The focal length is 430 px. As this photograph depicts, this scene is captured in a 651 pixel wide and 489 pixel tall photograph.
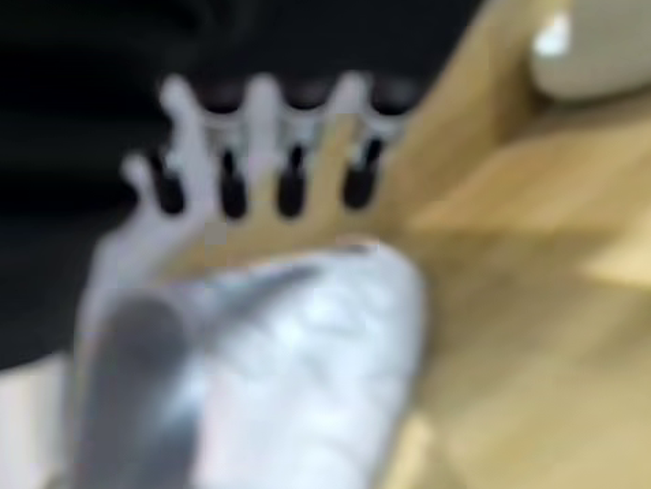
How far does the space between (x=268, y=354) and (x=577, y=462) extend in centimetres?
9.2

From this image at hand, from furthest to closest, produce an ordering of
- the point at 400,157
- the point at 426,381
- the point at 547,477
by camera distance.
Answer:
1. the point at 400,157
2. the point at 426,381
3. the point at 547,477

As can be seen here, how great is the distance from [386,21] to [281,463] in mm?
117

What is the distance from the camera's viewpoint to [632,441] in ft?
0.36

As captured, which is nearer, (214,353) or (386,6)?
(386,6)

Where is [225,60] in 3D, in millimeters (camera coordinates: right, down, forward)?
(-17, -31, 76)

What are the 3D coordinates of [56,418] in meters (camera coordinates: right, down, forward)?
(-0.057, 0.037, 0.082)

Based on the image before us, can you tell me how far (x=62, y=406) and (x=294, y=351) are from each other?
0.08m

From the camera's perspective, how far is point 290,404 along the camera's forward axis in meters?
0.14

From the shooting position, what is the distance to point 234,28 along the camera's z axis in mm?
69

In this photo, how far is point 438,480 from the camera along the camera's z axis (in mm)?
128

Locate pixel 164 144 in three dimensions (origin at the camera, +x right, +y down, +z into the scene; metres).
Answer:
(-0.026, -0.016, 0.069)

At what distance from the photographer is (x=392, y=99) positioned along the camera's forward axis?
0.331 ft

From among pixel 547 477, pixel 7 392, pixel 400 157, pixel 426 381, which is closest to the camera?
pixel 7 392

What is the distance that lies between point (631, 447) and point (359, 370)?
7.7 centimetres

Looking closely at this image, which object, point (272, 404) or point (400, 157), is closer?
point (272, 404)

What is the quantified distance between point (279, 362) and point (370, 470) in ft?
0.15

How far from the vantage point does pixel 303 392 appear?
0.471ft

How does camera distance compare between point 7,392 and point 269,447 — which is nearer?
point 7,392

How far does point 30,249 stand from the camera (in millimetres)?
57

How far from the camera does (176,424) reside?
13.4 cm

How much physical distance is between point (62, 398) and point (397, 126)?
10.1 centimetres

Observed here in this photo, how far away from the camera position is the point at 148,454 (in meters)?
0.13
